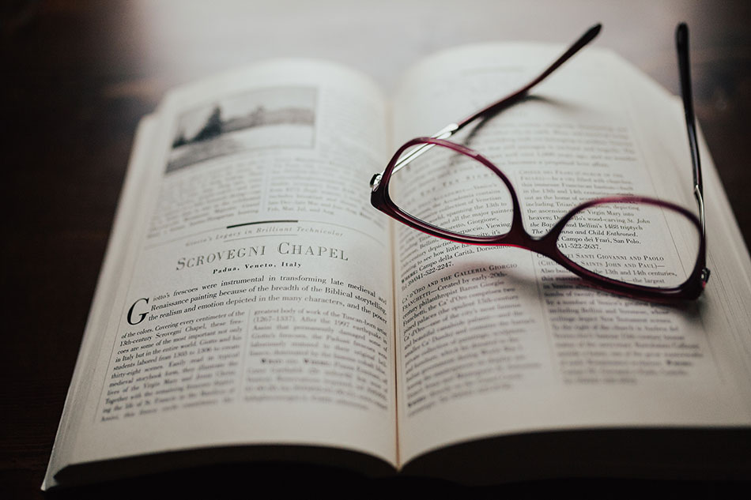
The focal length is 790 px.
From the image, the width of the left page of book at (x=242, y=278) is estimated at 0.113 metres.
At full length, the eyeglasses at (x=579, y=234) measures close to 0.130 metres.
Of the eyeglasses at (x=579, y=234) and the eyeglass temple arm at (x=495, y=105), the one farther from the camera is the eyeglass temple arm.
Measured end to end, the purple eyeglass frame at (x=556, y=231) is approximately 0.123 metres.
